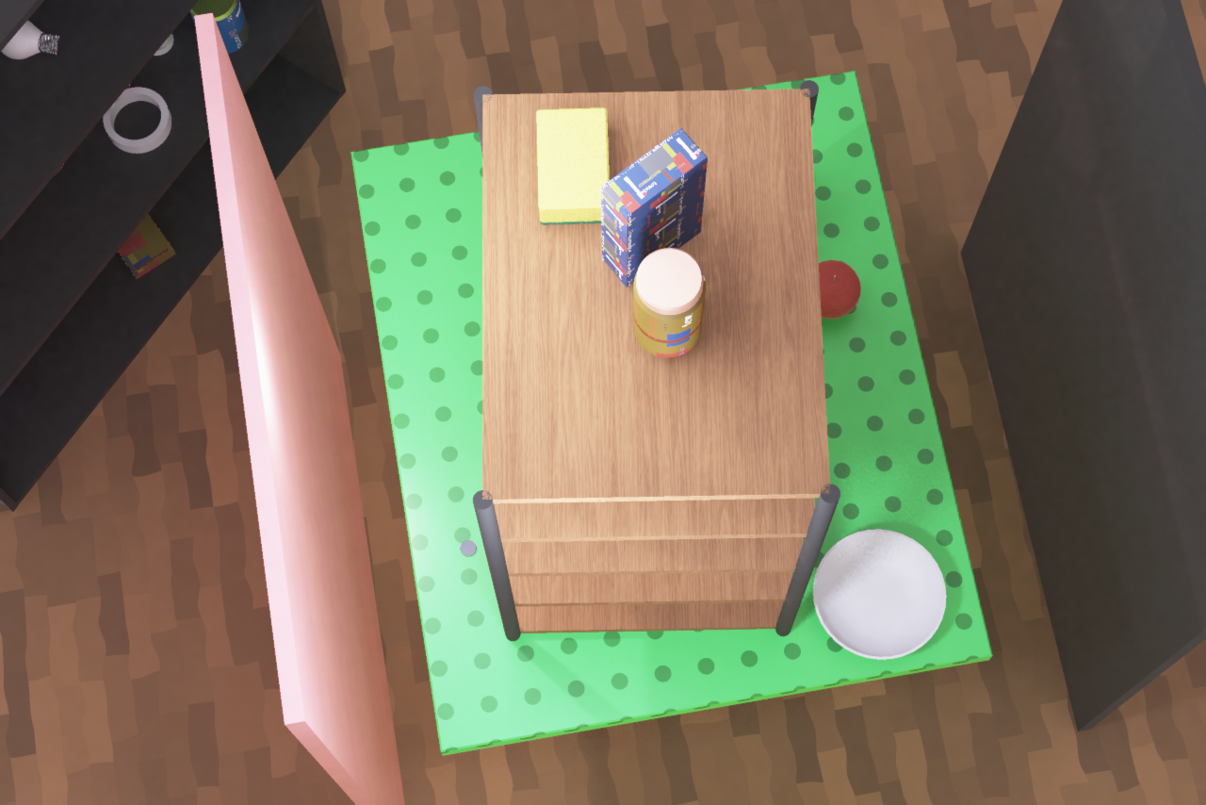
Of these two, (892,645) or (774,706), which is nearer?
(892,645)

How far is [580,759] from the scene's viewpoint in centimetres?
320.3

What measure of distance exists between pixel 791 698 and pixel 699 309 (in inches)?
57.12

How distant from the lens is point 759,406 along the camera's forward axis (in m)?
1.965

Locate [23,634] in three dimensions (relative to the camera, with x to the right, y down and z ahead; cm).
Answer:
(-89.4, 35.8, 326.8)

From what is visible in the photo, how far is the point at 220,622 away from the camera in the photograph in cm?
327.2

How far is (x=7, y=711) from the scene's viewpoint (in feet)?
10.602

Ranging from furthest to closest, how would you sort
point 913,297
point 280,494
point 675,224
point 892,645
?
point 913,297
point 892,645
point 280,494
point 675,224

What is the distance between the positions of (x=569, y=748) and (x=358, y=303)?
799 mm

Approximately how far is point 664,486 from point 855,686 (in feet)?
4.529

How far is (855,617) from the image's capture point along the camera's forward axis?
249.7 cm

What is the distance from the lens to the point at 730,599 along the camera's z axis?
2.348m

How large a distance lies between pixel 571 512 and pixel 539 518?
32 millimetres

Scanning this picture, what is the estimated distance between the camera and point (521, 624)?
248.7 centimetres

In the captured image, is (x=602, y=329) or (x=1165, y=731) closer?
(x=602, y=329)

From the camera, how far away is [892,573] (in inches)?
98.94

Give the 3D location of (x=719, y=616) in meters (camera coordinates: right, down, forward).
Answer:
(0.137, 0.252, 2.488)
